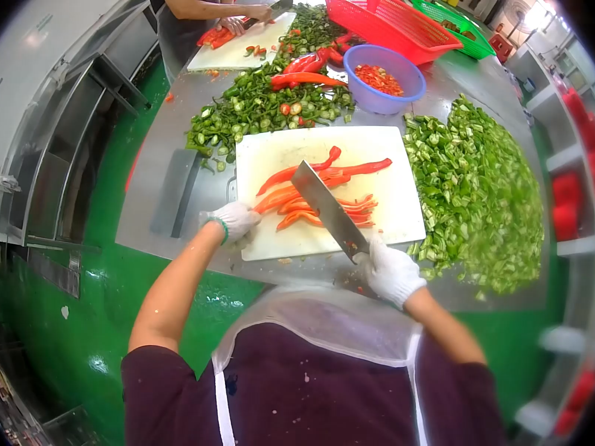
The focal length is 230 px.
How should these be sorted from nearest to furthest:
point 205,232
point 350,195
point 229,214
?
point 205,232, point 229,214, point 350,195

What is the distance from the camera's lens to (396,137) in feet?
1.79

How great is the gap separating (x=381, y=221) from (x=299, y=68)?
1.613 ft

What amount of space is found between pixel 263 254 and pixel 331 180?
0.725 feet

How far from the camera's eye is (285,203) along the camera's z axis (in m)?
0.49

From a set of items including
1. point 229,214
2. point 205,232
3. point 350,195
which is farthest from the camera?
point 350,195

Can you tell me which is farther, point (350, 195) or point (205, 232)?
point (350, 195)

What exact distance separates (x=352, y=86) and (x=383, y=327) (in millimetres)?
591

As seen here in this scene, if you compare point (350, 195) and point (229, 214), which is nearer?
point (229, 214)

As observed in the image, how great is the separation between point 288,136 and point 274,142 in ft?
0.12

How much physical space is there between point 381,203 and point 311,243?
19.6 cm

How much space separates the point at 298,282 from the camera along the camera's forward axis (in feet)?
1.60

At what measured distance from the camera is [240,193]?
1.681ft

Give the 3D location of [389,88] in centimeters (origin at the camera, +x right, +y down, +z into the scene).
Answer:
(29.1, -42.4, 58.6)

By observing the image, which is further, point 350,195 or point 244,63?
point 244,63

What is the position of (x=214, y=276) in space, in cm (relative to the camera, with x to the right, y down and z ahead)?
(-53.8, 34.4, 139.1)

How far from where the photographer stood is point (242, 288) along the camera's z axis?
1.33 m

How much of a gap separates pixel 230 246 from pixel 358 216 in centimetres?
27.5

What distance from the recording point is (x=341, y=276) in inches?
19.45

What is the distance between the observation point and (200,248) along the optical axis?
312mm

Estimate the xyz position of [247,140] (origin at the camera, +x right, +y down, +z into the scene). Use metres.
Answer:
(-0.124, -0.207, 0.538)

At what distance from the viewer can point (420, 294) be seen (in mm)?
289

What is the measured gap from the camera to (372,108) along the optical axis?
57.5 cm
